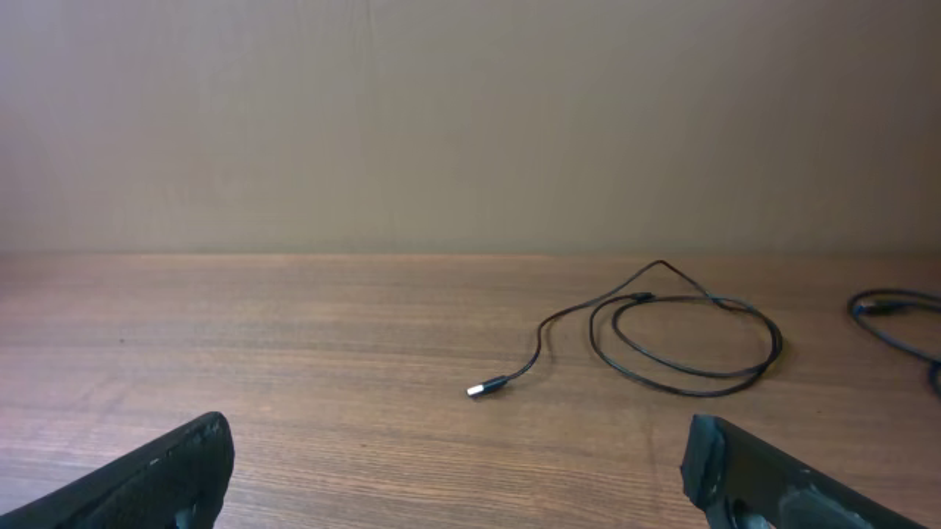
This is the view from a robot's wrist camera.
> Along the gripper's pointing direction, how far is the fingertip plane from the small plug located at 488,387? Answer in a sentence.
The fingertips would come level with the small plug located at 488,387 after a forward move of 24.1 centimetres.
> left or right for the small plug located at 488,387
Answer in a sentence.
The small plug located at 488,387 lies to the gripper's right.
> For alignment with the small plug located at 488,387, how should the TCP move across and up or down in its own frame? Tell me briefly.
Move 1.7 centimetres to the right and 18.3 centimetres down.
